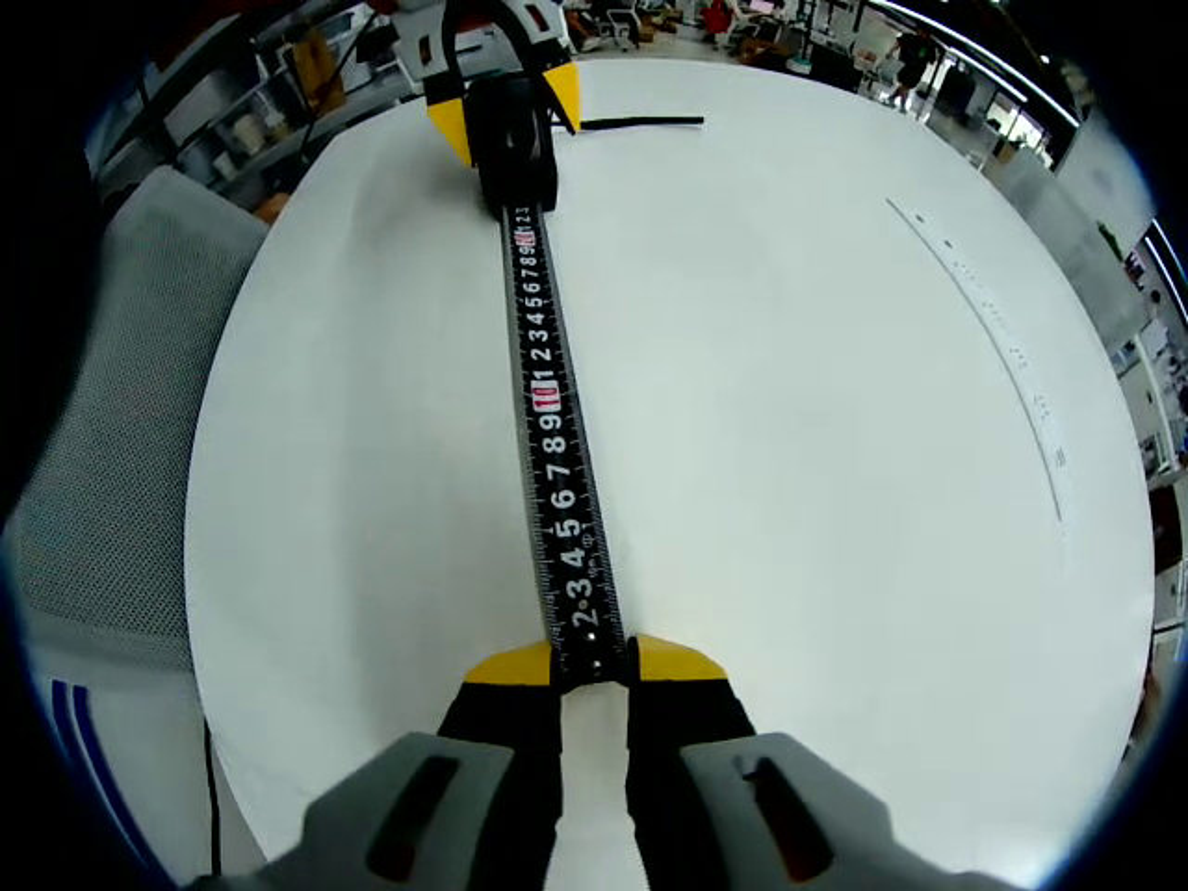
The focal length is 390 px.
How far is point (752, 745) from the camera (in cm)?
5.2
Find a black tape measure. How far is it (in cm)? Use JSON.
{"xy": [570, 555], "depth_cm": 12.1}
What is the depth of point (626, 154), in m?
0.227
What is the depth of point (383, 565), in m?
0.138
